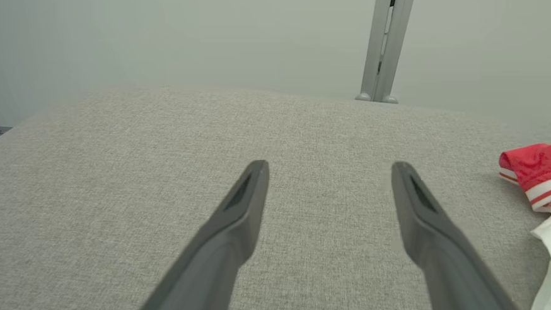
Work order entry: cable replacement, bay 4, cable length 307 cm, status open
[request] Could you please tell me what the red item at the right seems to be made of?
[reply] It seems to be made of fabric.
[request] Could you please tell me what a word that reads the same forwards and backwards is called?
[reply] A palindrome
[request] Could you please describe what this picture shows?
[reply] A gripper's two grey fingers reach over a mostly empty, grey textured surface, with a red and white item and a white item at the right edge and a pale wall and metal post behind.
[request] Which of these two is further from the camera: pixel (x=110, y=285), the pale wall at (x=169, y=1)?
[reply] the pale wall at (x=169, y=1)
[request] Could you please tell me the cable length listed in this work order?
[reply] 307 cm
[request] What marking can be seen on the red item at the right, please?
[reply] White stripes
